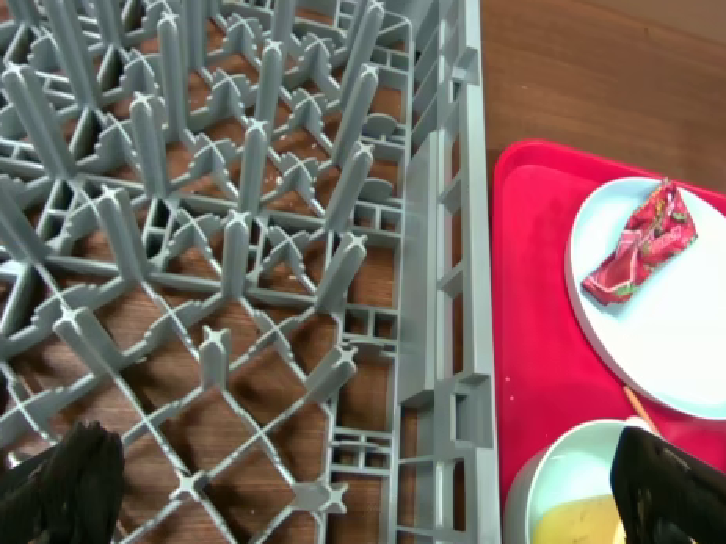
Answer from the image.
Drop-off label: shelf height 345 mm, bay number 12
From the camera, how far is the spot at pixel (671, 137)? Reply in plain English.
From where the picture was taken, the spot at pixel (671, 137) is about 46.4 cm away.

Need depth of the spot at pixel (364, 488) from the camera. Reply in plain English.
In this image, the depth of the spot at pixel (364, 488) is roughly 27.1 cm.

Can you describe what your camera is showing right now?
A grey plastic rack with rows of upright prongs sits on a wooden surface beside a red tray that holds a white plate with a crumpled wrapper on it and a pale cup or bowl with something yellow inside.

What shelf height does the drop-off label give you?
The label gives a shelf height of 345 mm.

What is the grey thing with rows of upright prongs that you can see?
It is a plastic dish rack, like the kind used in commercial dishwashers.

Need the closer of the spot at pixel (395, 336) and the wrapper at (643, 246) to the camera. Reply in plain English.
Of the spot at pixel (395, 336) and the wrapper at (643, 246), nearest the camera position is the spot at pixel (395, 336).

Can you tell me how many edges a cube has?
A cube has 12 edges.

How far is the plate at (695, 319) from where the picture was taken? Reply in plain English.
The image puts the plate at (695, 319) at a depth of 37.6 cm.

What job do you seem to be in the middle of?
Clearing a tray and racking dishes

